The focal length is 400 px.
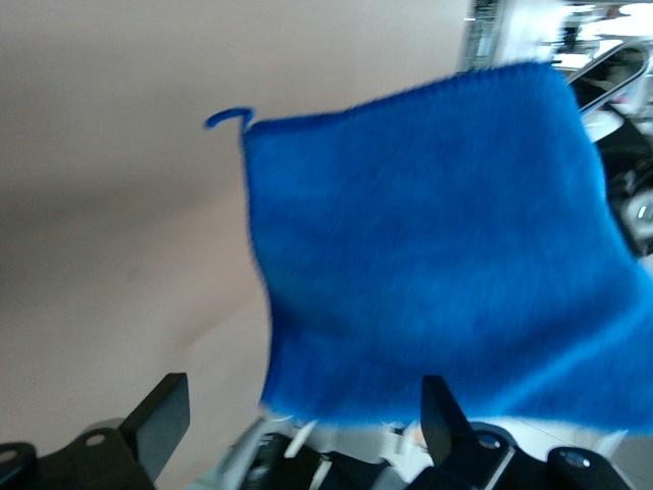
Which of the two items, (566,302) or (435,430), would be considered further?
(566,302)

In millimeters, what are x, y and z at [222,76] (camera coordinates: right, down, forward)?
(-146, -237, 538)

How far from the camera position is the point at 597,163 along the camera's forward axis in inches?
7.24

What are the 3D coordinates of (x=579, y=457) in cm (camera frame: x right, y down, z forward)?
(6.1, 5.1, 9.6)

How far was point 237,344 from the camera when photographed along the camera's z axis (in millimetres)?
760

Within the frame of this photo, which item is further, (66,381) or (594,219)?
(66,381)

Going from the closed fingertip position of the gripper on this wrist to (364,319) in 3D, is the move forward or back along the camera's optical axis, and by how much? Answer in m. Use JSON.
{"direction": "forward", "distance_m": 0.026}

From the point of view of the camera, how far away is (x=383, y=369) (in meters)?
0.190

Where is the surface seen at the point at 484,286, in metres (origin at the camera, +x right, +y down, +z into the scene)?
(0.072, 0.017, 0.184)

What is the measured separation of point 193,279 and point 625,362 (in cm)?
54.8

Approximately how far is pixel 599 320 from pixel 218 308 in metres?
0.597

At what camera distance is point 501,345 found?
7.26 inches

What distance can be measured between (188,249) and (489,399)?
1.617 ft

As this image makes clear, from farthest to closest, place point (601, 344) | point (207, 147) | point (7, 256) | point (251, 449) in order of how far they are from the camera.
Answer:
point (251, 449)
point (207, 147)
point (7, 256)
point (601, 344)

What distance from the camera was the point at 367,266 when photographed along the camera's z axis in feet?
0.613

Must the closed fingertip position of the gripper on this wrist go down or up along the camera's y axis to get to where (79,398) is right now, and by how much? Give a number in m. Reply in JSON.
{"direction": "down", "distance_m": 0.126}

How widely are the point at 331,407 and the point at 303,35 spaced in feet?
2.086

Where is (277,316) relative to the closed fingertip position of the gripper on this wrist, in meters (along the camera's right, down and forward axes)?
(-0.017, -0.028, 0.038)

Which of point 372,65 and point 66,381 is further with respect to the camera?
point 372,65

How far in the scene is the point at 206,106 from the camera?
53.0 cm

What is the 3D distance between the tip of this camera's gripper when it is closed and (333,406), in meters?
0.033

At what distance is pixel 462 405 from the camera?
0.182 meters

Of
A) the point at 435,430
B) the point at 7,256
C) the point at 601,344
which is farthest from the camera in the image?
the point at 7,256

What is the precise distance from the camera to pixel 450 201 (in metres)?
0.185

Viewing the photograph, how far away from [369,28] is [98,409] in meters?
0.847

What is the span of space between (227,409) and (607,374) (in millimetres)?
753

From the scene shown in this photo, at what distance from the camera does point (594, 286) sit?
182 mm
